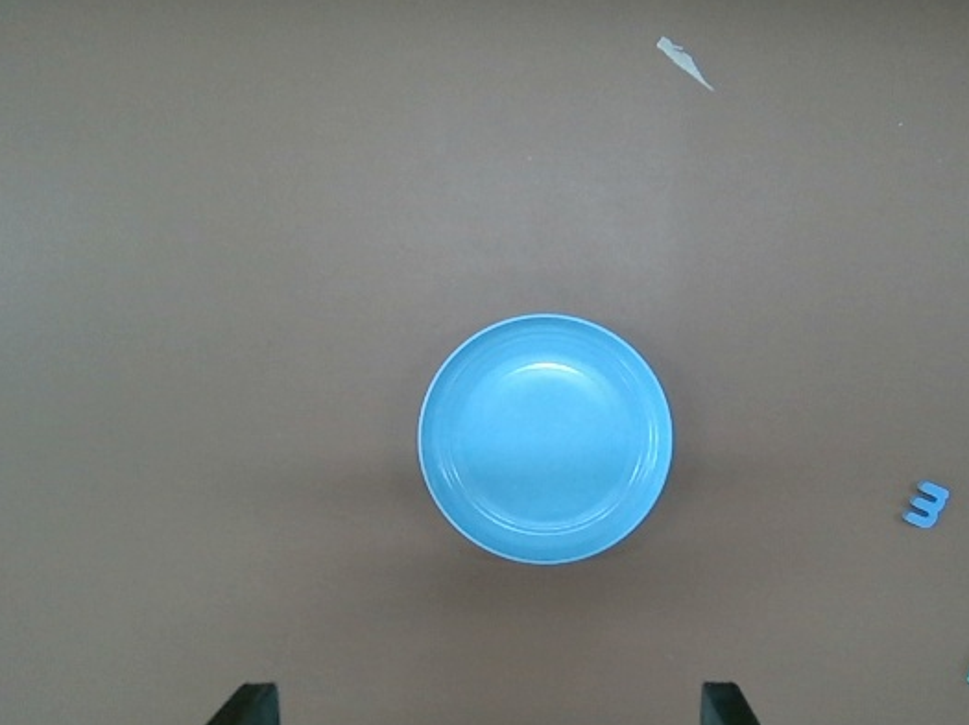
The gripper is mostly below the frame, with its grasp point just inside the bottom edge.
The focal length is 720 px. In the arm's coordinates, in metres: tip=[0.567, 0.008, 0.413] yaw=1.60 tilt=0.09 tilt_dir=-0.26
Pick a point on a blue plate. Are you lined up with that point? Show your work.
Blue plate: pixel (545, 419)
Spot straight below the gripper: (537, 416)
Error right in the image ≈ 0.006 m
Error up in the image ≈ -0.003 m
Image right, in the arm's axes = (cos(yaw), sin(yaw)) = (cos(1.60), sin(1.60)) = (-0.029, 1.000)
Image up, in the arm's axes = (-sin(yaw), cos(yaw)) = (-1.000, -0.029)
Move = error right × image right + error up × image up = 0.006 × (-0.029, 1.000) + (-0.003) × (-1.000, -0.029) = (0.003, 0.006) m
Goal = tip + move = (0.567, 0.008) + (0.003, 0.006) = (0.570, 0.014) m
Distance to move = √(0.003² + 0.006²) = 0.007 m
Lined up (within 0.02 m)? 0.007 < 0.02, so yes
